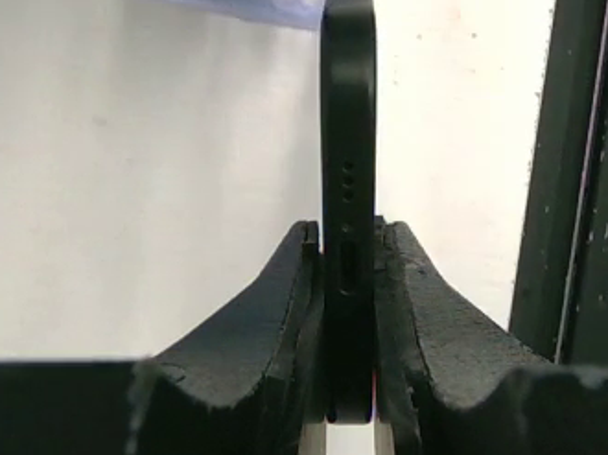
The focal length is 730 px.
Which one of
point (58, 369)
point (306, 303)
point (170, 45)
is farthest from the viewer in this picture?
point (170, 45)

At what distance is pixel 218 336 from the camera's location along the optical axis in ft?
0.293

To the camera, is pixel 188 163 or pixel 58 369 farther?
pixel 188 163

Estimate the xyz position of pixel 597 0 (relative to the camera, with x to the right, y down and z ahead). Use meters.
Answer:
(0.159, -0.122, 0.370)

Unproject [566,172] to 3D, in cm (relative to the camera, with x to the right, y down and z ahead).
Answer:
(14.3, -3.0, 38.3)

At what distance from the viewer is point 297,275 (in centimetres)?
11.1

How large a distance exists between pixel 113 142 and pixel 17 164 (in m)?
0.050

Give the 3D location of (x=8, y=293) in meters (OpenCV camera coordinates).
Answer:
(-0.151, 0.033, 0.388)

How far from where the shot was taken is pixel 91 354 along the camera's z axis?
1.288ft

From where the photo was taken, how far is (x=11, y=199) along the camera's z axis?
1.248ft

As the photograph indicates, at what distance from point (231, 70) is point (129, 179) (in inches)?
3.01

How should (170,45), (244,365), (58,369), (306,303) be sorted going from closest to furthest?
(58,369), (244,365), (306,303), (170,45)

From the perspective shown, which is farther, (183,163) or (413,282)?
(183,163)

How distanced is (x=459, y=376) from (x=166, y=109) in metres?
0.319

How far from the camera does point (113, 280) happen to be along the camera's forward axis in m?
0.387

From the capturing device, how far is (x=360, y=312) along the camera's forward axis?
11.0 cm

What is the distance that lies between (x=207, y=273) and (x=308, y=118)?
0.316 ft

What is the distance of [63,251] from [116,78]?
93mm

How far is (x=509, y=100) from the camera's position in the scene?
14.62 inches

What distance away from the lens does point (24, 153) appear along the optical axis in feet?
1.236

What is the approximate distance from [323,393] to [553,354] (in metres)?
0.322

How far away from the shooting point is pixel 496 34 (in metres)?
0.366

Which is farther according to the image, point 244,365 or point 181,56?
point 181,56
